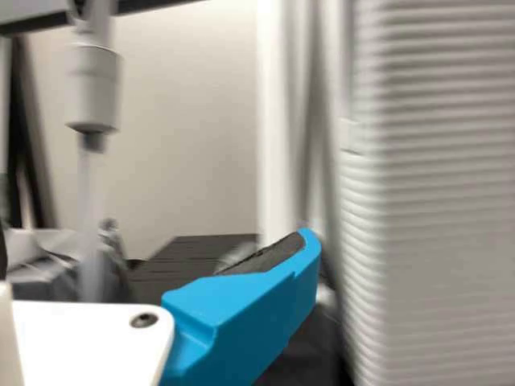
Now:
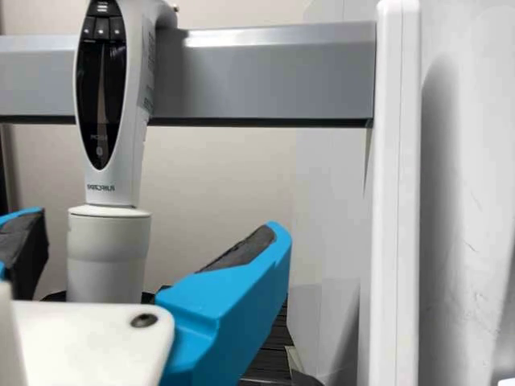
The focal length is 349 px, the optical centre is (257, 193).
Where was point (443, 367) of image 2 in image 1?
[327, 145]
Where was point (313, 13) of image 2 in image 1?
out of view
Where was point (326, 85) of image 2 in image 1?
out of view
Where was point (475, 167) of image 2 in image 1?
out of view
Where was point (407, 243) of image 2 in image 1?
[276, 36]
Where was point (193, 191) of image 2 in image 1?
[197, 153]
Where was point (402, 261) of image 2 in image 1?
[273, 48]
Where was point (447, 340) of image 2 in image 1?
[327, 122]
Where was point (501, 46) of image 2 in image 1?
out of view
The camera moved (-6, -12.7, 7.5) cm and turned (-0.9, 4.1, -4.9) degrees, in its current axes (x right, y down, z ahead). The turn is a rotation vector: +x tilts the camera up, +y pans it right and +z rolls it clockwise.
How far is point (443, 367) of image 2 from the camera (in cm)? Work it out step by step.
In image 1: (327, 145)
Lens distortion: small
With the camera's turn undone = (327, 145) rotated by (0.9, -4.1, 4.9) degrees = (306, 145)
Disparity in y = 145 - 367 = -222 px
Pixels from centre = 145 - 193 = -48 px
Depth = (focal length * move down - pixels from centre * move ahead) / disparity = (349 * (-12.7) - (-48) * 7.5) / (-222) = (-4432.3 - (-360)) / (-222) = -4072.3 / (-222) = 18.3 cm
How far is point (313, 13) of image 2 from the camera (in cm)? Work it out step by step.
In image 1: out of view, so can't triangulate
Depth by eye ~ 40.7 cm
